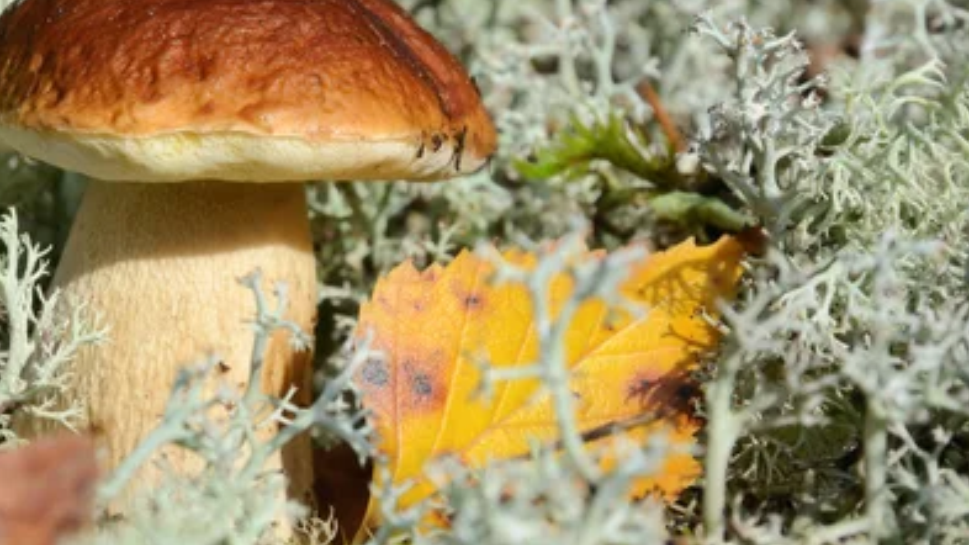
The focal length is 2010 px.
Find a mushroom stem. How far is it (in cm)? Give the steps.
Position in the image: (183, 302)
Endpoints: (139, 487), (225, 183)
Apparent span = √((225 − 139)² + (487 − 183)²) = 316 px
Real span ≈ 4.2 cm
Distance from the camera = focal length × real span / apparent span = 2010 × 4.2 / 316 = 26.7 cm
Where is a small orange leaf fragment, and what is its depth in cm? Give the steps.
Position in the image: (501, 336)
Endpoints: (358, 385), (713, 331)
Apparent span = √((713 − 358)² + (385 − 331)²) = 359 px
Real span ≈ 4.7 cm
Distance from the camera = focal length × real span / apparent span = 2010 × 4.7 / 359 = 26.3 cm
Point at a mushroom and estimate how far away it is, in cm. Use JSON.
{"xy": [208, 149], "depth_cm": 24.3}
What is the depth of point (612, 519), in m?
0.213
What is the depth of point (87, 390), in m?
0.270
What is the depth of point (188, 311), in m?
0.270
